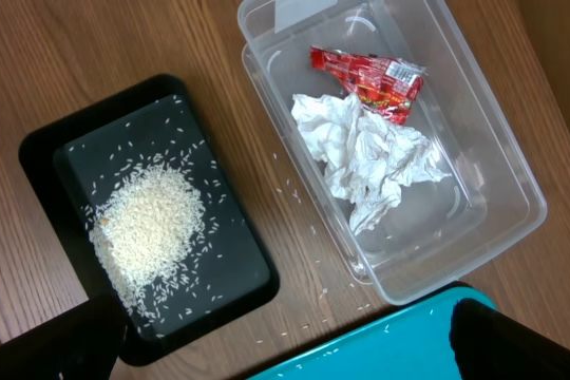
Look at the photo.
The side offset from the fingertips to the black tray near <240, 274> works out to 2.3 inches left.
The horizontal and vertical correction to target the teal tray near <397, 348> is 5.2 inches right and 11.1 inches down.
The forward distance from the fingertips along the gripper's axis to the black tray near <240, 274> is 9.8 inches.
Only counting the approach direction, the teal tray near <397, 348> is forward of the fingertip plane by 8.6 inches.
